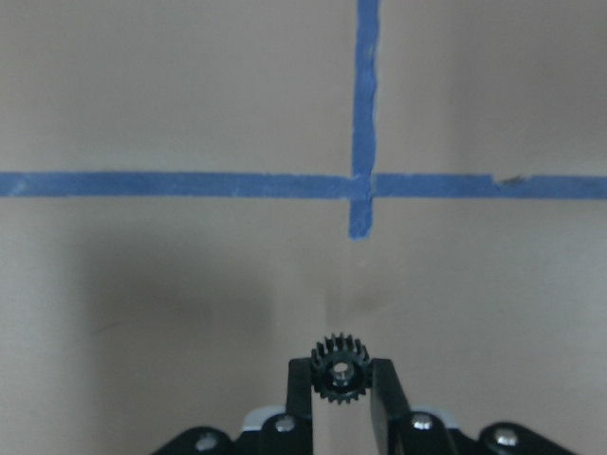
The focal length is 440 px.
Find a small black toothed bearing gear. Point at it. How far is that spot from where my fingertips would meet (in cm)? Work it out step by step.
Where the fingertips would meet: at (340, 386), depth: about 16.0 cm
Small black toothed bearing gear: at (340, 359), depth: about 14.9 cm
Ahead = object depth - fingertip depth = 14.9 - 16.0 = -1.1 cm
Right of the fingertips: about -0.1 cm
Down from the fingertips: about -1.3 cm
Distance = sqrt(ahead^2 + right^2 + down^2) = sqrt((-1.1)^2 + (-0.1)^2 + (-1.3)^2) = 1.7 cm
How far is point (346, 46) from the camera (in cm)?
18.6
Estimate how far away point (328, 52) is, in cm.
18.6
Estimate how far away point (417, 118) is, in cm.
19.1
